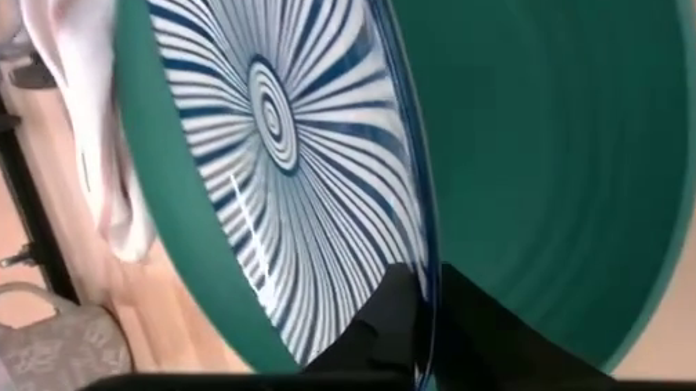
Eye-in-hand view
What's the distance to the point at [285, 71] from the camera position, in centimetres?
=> 14.8 cm.
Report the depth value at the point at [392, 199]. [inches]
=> Around 4.6 in.
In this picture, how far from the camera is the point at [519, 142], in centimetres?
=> It's 14.4 cm away.
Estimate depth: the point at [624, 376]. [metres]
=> Roughly 0.150 m from the viewpoint.
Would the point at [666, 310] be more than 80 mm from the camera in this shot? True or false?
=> True
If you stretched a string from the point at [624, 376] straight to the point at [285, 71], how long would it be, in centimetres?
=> ~15.7 cm
